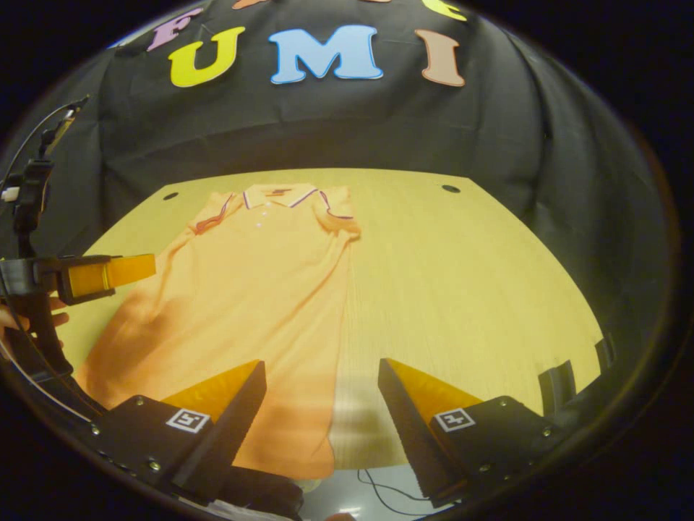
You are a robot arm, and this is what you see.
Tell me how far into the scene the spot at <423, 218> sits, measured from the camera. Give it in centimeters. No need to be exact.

44 cm.

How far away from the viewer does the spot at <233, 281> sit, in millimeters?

282 mm.

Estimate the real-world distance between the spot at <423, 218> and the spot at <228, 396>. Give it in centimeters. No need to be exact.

45 cm.

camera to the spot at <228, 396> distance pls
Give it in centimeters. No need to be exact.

8 cm.

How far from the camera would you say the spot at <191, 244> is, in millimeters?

336 mm.

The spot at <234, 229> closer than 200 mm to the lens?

Nope.

